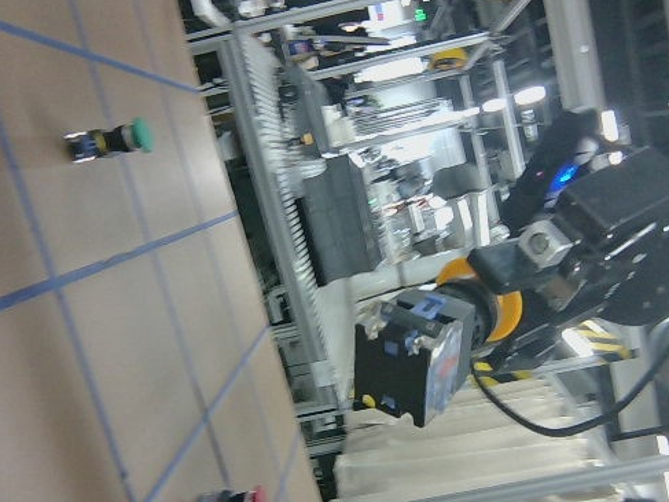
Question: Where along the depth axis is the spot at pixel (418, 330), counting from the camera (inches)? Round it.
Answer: 11 inches or so.

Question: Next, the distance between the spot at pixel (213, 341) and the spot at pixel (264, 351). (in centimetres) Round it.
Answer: The distance is about 29 centimetres.

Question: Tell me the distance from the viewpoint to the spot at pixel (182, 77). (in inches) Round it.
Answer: 45 inches, roughly.

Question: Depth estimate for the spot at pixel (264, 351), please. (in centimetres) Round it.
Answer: Maybe 127 centimetres.

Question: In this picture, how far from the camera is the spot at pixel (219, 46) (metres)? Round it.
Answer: The camera is 1.79 metres from the spot at pixel (219, 46).

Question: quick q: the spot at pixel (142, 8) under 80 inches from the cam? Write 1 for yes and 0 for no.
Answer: 1

